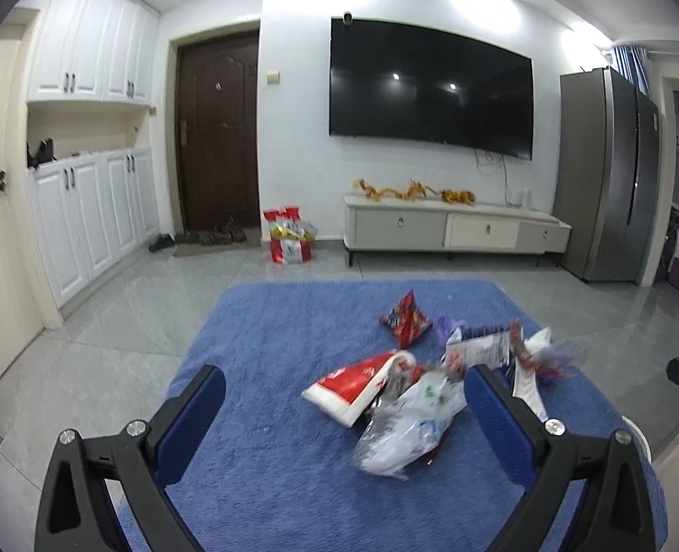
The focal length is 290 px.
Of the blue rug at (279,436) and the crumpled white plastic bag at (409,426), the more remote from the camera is the blue rug.
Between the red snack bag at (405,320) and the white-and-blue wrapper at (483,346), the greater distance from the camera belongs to the red snack bag.
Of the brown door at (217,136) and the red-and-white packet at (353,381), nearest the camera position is the red-and-white packet.
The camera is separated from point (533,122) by 161 cm.
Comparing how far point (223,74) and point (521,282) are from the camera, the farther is point (223,74).
